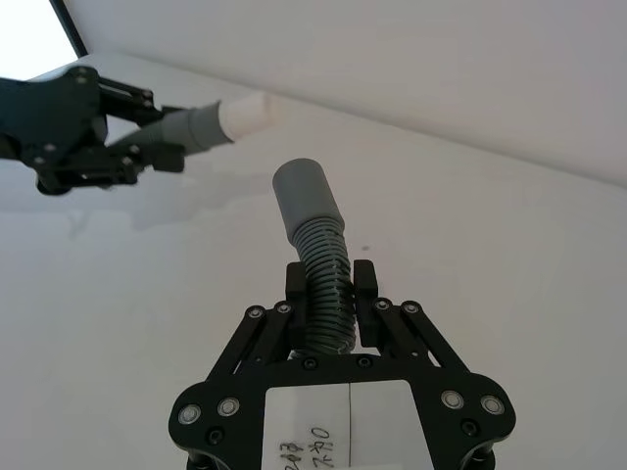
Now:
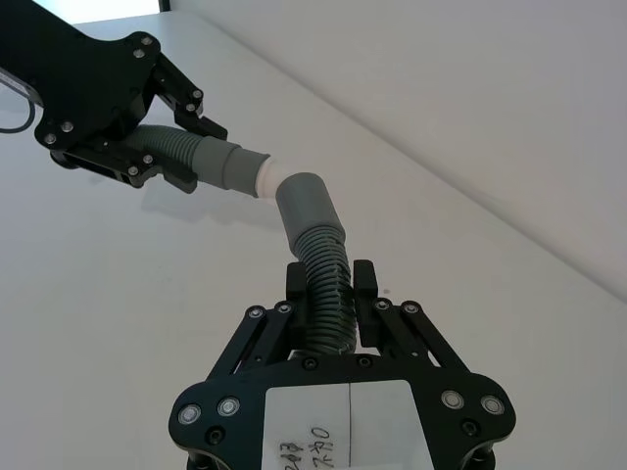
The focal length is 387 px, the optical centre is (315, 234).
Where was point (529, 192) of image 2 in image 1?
[488, 103]
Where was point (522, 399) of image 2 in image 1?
[547, 306]
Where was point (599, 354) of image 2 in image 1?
[612, 238]
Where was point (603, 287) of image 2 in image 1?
[595, 172]
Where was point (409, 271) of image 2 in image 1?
[391, 217]
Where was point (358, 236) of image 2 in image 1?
hidden
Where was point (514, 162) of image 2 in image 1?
[464, 76]
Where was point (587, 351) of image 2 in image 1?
[599, 238]
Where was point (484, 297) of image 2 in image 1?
[475, 219]
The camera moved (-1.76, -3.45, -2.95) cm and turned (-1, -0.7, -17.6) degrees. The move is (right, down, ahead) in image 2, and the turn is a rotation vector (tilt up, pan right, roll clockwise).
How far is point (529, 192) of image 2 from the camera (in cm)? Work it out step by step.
Match in image 1: (488, 103)
Lens distortion: small
Corrected for the turn = (488, 103) rotated by (1, 0.7, 17.6) degrees = (527, 155)
Disparity in y = 155 - 192 = -37 px
Pixels from centre = 155 - 234 = -79 px
Depth = (focal length * move down - pixels from centre * move ahead) / disparity = (387 * (-3.45) - (-79) * (-2.95)) / (-37) = (-1335.15 - 233.05) / (-37) = -1568.2 / (-37) = 42.4 cm
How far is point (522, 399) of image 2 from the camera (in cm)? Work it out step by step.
Match in image 1: (547, 306)
Lens distortion: small
Corrected for the turn = (547, 306) rotated by (1, 0.7, 17.6) degrees = (521, 367)
Disparity in y = 367 - 399 = -32 px
Pixels from centre = 367 - 234 = 133 px
Depth = (focal length * move down - pixels from centre * move ahead) / disparity = (387 * (-3.45) - 133 * (-2.95)) / (-32) = (-1335.15 - (-392.35)) / (-32) = -942.8 / (-32) = 29.5 cm
